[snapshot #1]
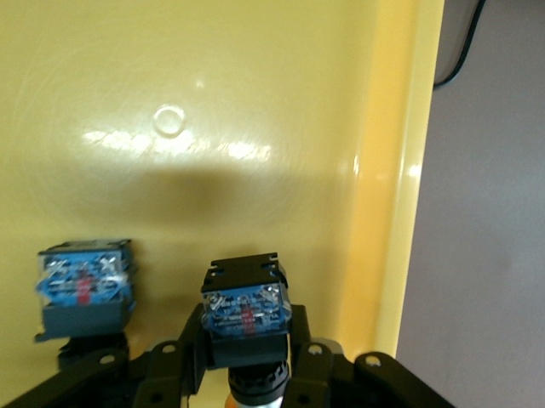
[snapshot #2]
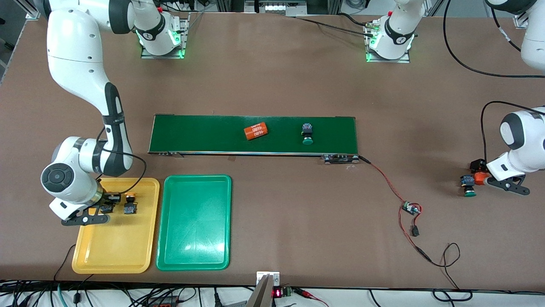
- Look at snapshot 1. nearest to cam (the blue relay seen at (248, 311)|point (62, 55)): blue relay seen at (248, 311)
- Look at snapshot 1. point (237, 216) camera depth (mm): 186
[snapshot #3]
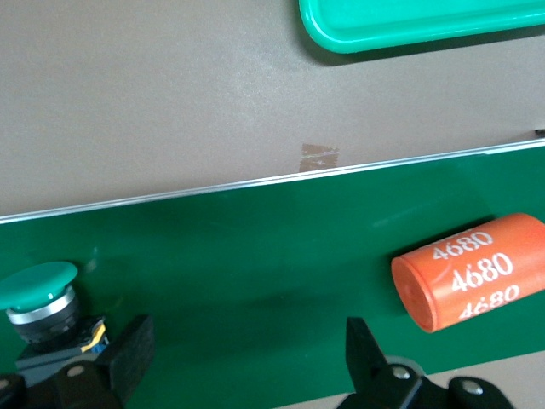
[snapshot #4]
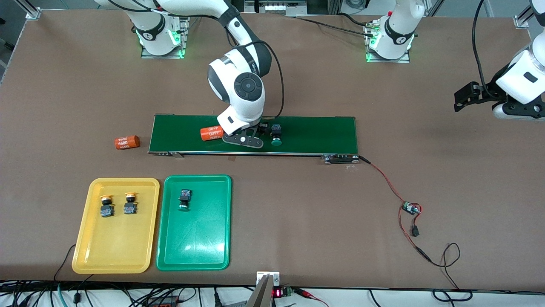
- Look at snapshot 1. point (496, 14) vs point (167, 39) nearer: point (167, 39)
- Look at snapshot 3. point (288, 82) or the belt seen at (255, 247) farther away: point (288, 82)
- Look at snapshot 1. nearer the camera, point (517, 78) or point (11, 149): point (11, 149)
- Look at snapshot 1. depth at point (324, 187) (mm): 195
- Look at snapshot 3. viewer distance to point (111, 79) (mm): 232
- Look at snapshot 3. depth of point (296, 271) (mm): 202
